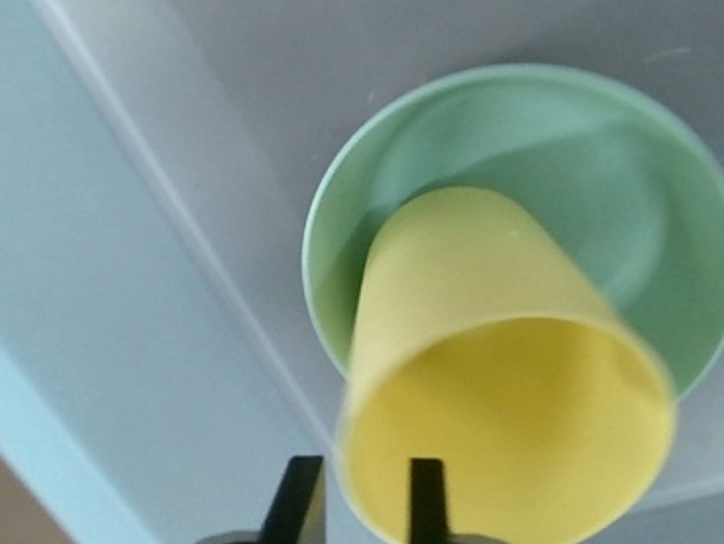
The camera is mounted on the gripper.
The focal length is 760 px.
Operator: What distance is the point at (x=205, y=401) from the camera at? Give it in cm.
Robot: 27.4 cm
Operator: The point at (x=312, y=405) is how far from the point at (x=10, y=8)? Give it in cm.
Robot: 17.6 cm
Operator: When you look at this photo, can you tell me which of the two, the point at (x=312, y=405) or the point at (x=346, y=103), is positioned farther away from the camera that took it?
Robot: the point at (x=312, y=405)
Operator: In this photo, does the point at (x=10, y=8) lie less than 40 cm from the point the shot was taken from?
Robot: yes
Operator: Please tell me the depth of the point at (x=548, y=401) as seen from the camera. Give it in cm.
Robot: 22.5 cm
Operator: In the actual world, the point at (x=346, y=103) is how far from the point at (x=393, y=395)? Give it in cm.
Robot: 9.1 cm
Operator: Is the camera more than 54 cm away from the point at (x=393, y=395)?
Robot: no
